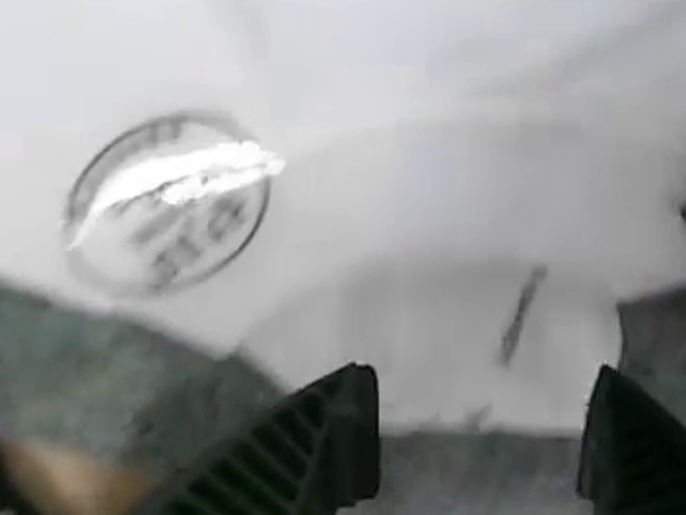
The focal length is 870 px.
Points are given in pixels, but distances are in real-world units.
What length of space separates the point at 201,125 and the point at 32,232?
0.125ft

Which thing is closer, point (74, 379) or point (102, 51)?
point (102, 51)

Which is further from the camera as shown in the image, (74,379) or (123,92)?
(74,379)

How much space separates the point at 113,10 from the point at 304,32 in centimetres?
2.7

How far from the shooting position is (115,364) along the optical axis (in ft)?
0.54

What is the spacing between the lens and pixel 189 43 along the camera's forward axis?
12.6cm

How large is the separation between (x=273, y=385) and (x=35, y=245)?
0.149ft

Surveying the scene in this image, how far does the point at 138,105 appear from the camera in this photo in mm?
133

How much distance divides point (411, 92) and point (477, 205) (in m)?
0.02

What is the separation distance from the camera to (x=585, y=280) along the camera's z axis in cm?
13.0

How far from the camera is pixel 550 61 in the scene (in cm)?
11.3

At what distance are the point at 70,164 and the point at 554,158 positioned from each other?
0.07m

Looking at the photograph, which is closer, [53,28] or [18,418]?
[53,28]

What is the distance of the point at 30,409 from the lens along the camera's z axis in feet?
0.57

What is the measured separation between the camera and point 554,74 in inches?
4.50

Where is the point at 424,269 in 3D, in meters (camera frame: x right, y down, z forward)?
(0.012, 0.002, 0.134)

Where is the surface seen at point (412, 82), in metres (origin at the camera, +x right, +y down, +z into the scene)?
(0.010, -0.024, 0.121)

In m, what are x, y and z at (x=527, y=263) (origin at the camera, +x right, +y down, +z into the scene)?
(0.028, 0.001, 0.131)

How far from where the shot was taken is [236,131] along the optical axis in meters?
0.13

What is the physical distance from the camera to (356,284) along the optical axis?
0.449 feet

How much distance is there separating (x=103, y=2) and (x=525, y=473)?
105 mm
